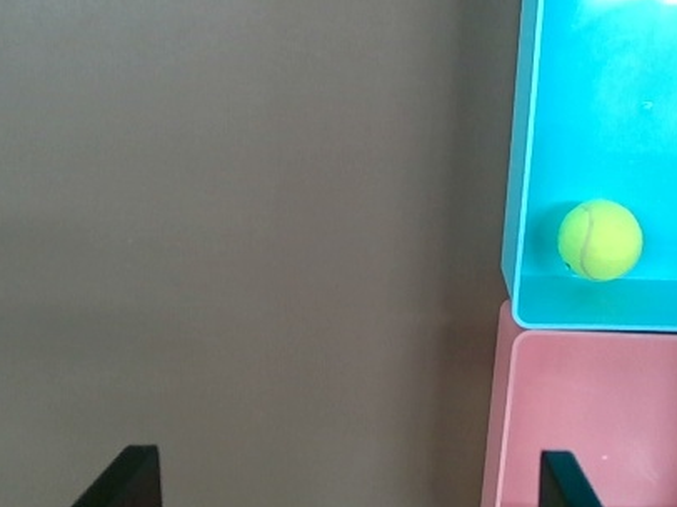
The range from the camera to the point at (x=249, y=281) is 57.4 cm.
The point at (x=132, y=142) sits 54.8 cm from the camera.
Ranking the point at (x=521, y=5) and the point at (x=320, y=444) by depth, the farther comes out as the point at (x=320, y=444).
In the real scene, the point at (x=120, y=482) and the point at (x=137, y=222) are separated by 45.3 cm, point to point.
